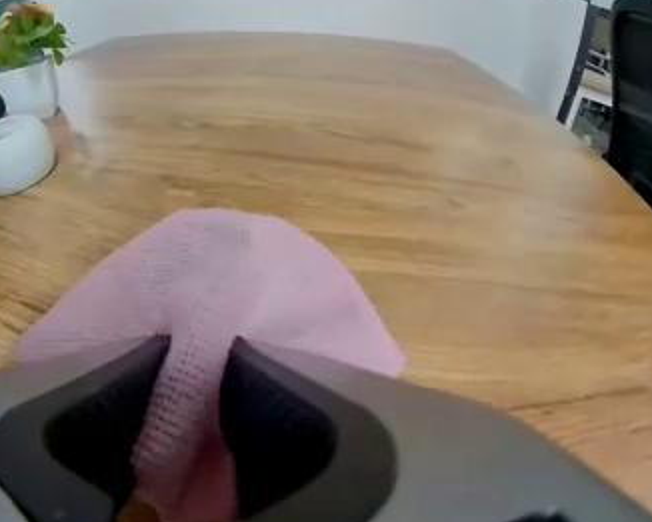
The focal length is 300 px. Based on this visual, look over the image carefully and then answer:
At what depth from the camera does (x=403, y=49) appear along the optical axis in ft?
2.12

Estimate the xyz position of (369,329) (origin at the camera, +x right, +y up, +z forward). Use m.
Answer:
(0.019, -0.029, 0.138)

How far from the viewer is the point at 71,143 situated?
0.19m

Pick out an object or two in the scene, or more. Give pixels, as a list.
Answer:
- cloth (215,283)

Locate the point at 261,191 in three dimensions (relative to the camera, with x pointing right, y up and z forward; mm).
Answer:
(-41, 45, 193)

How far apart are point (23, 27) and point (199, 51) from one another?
385mm

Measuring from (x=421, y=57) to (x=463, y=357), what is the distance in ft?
2.18

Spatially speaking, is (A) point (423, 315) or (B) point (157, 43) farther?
(B) point (157, 43)

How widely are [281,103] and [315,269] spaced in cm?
24.6

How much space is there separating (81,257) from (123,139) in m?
0.14

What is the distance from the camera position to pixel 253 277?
0.12 meters

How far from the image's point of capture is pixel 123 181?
0.17m

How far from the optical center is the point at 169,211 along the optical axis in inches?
6.42

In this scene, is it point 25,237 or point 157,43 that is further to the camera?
point 157,43

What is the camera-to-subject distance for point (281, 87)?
1.125 feet

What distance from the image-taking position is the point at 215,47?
504mm

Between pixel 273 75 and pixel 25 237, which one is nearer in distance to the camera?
pixel 25 237

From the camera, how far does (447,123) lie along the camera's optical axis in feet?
1.08
